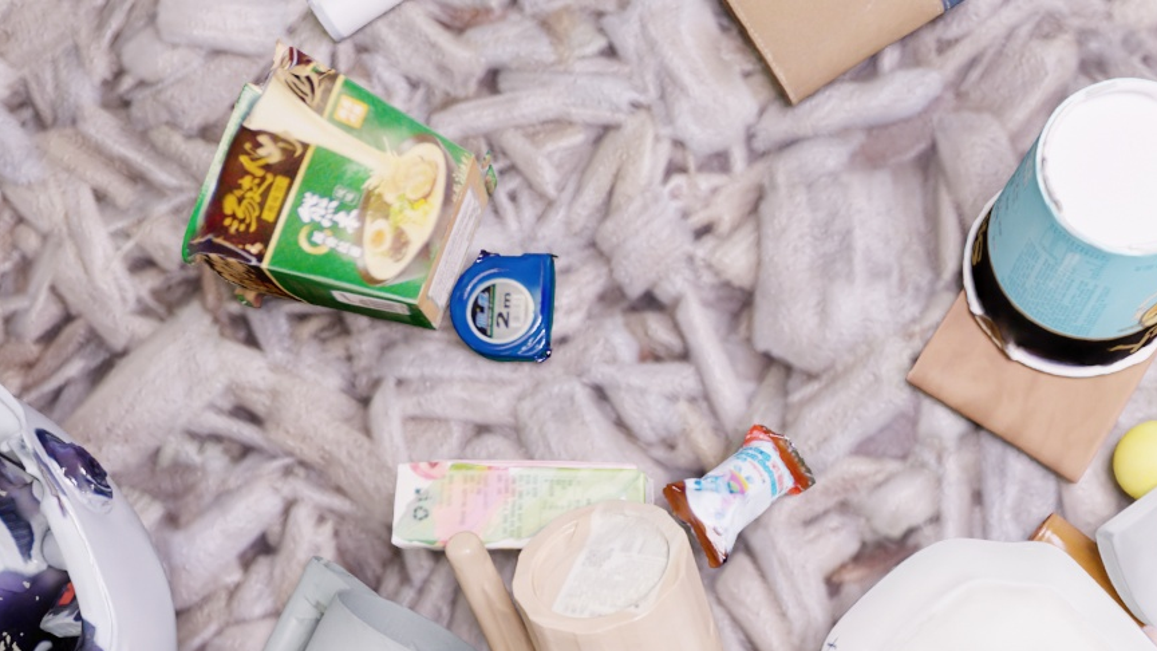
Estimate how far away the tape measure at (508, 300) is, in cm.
63.5
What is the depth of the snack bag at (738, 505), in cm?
59.0
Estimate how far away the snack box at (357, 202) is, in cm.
60.6
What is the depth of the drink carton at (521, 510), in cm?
61.1
